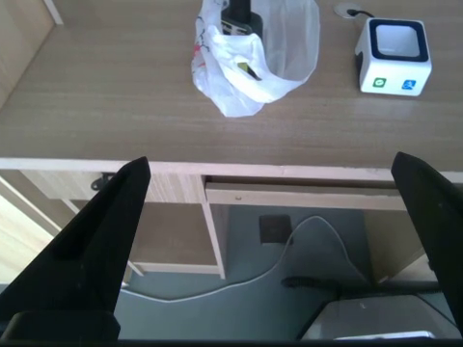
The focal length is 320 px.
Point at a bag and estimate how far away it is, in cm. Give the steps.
Position in the image: (280, 58)
Endpoints: (192, 58), (317, 58)
Apparent span = 317 - 192 = 125 px
True span ≈ 20.0 cm
Depth = focal length · true span / apparent span = 320 · 20.0 / 125 = 51.2 cm
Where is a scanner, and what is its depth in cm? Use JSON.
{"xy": [394, 53], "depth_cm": 47.8}
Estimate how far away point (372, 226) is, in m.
1.05
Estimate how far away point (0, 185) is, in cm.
49.7
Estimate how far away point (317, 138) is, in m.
0.46
